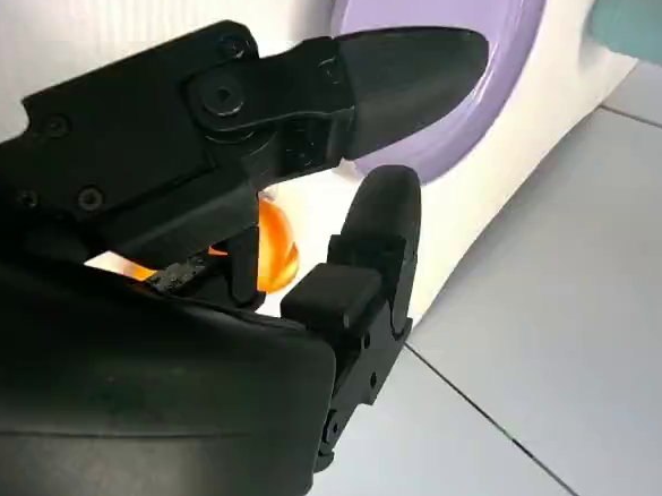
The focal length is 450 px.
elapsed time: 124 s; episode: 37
Question: Compare the depth of the point at pixel column 275, row 247 and point column 613, row 370; which is closer to the camera?
Answer: point at pixel column 275, row 247

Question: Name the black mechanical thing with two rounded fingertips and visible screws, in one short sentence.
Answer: It is a robot gripper.

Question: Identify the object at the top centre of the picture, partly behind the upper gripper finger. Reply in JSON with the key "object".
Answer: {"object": "plate"}

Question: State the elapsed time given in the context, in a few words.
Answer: 124 s

Question: I need the actual distance from the point at pixel column 275, row 247 to point column 123, row 181, not the on-screen one. (Unit: centimetres)
Answer: 18

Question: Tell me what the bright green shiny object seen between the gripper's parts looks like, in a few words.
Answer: It's orange, not green, and looks rounded.

